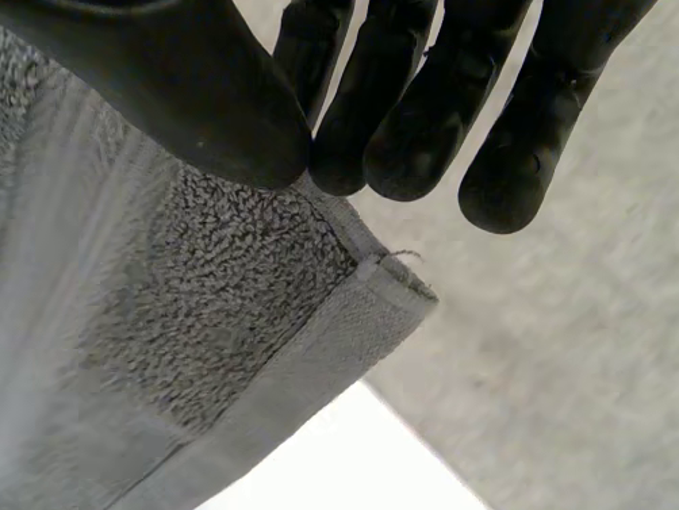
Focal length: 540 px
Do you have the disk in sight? no
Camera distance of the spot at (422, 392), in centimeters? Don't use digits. sixty-seven centimetres
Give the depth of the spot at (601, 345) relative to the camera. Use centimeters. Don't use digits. fifty-eight centimetres
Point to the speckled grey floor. (609, 364)
